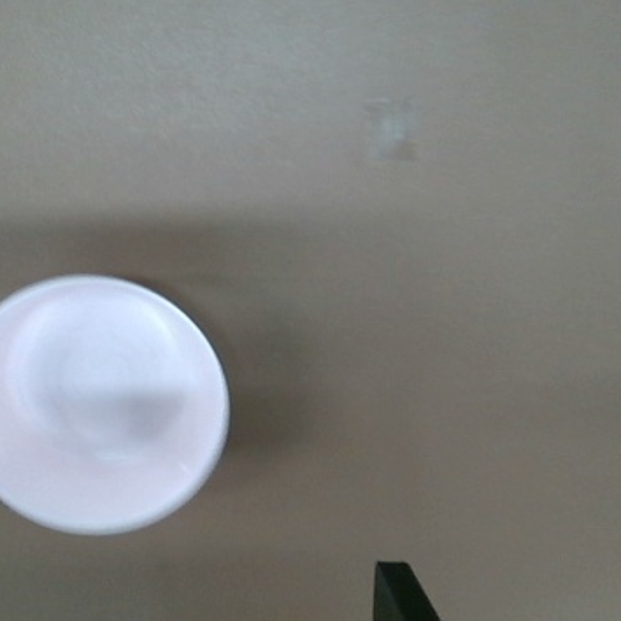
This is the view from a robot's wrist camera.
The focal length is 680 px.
Question: Would the tool's pointing direction hit within 1.2 inches of the white bowl at 92,397? Return a boolean.
Answer: False

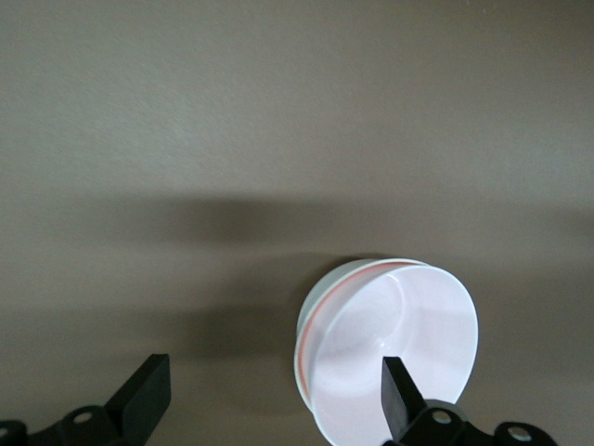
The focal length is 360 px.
Question: Would the tool's pointing direction hit within 1 inch of the white bowl at 372,310? Return a boolean.
Answer: False

